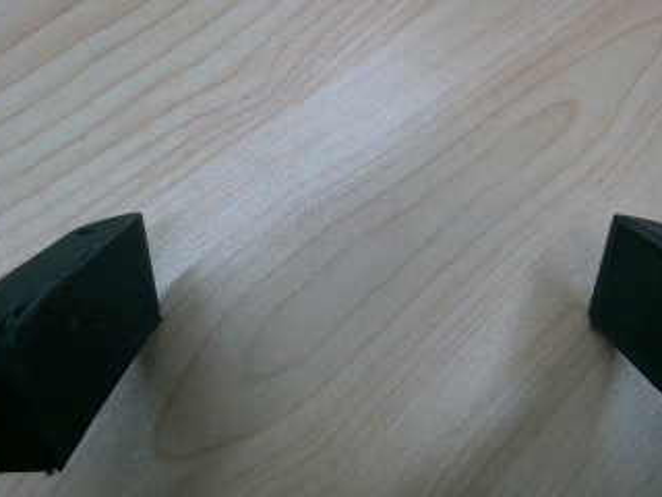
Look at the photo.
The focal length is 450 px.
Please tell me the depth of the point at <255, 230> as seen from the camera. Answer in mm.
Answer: 103
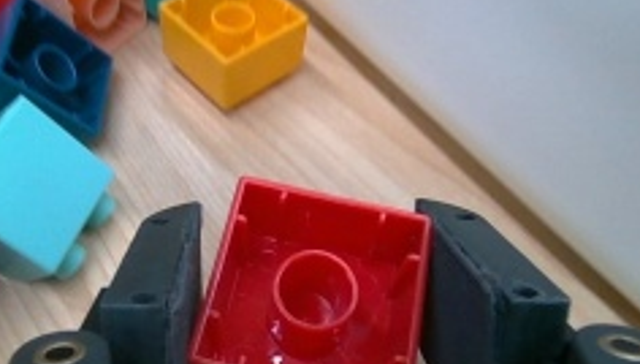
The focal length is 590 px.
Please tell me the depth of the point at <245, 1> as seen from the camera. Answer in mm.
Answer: 185
